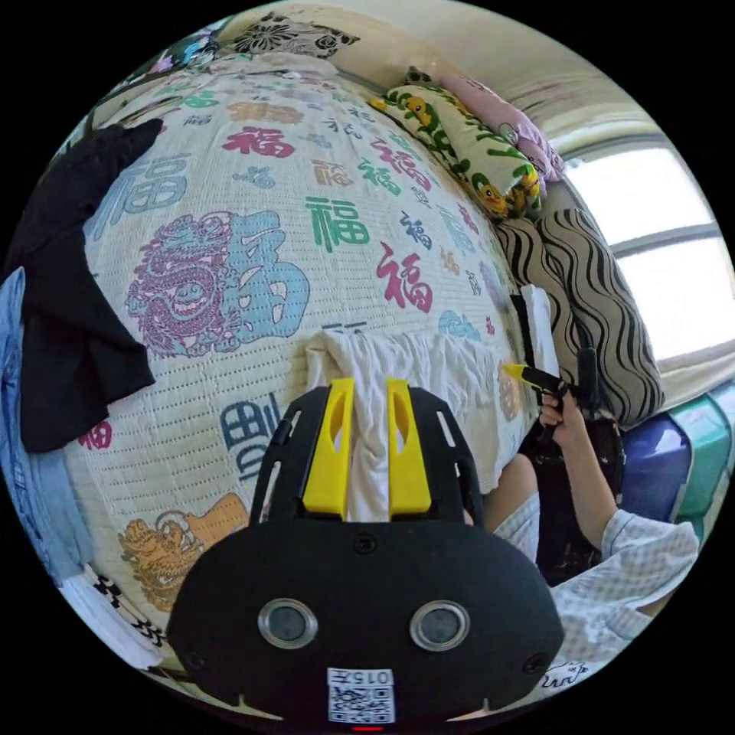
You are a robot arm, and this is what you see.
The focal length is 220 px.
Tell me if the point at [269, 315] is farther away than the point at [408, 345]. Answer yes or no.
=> No
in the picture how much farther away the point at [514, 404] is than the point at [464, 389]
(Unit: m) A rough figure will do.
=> 0.17m
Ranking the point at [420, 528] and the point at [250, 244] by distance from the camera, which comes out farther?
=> The point at [250, 244]
